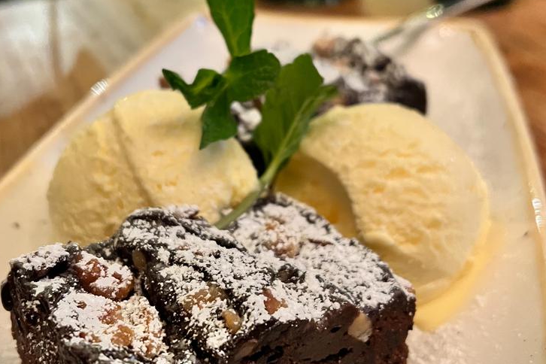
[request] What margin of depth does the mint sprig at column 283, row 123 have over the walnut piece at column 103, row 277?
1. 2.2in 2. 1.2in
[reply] 1. 2.2in
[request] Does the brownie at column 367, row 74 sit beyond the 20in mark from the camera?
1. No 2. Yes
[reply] 1. No
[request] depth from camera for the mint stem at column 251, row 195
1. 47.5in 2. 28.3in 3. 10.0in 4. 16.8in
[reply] 3. 10.0in
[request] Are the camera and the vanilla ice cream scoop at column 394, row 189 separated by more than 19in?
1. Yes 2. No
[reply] 2. No
